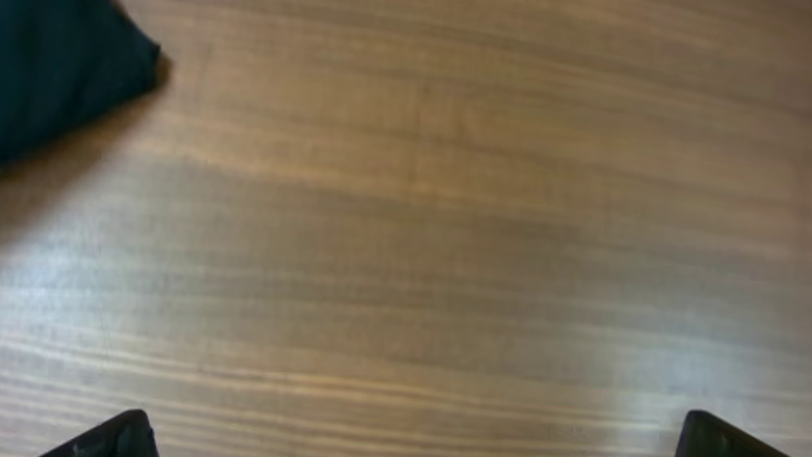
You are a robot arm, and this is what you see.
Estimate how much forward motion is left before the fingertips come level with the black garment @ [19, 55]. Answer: The black garment @ [19, 55]: 25.7 centimeters.
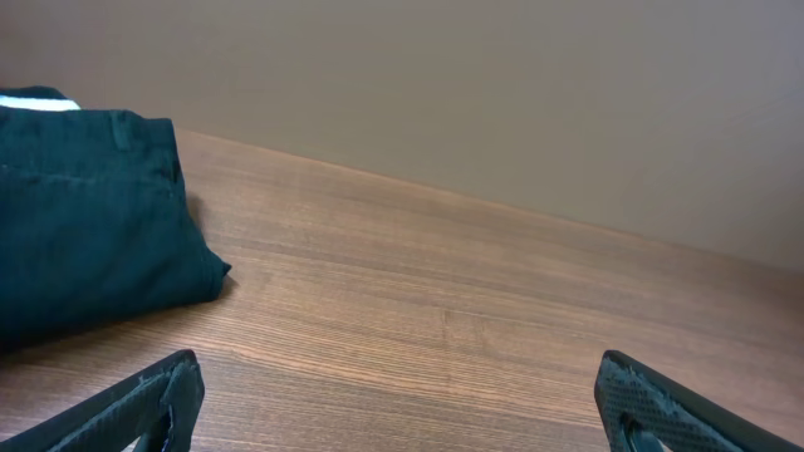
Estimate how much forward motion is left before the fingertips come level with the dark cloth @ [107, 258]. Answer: The dark cloth @ [107, 258]: 15.4 centimeters.
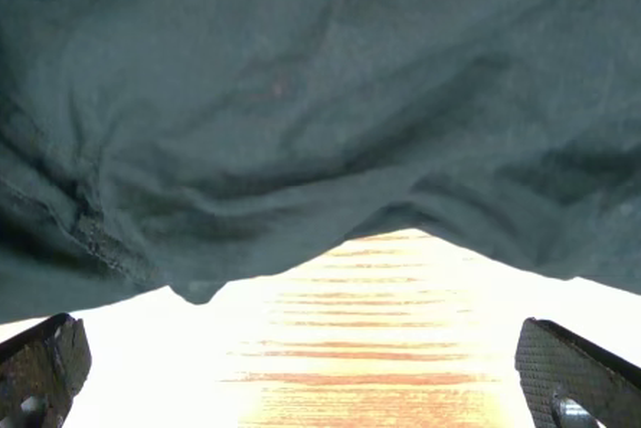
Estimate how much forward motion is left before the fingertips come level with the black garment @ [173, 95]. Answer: The black garment: 16.4 centimeters.
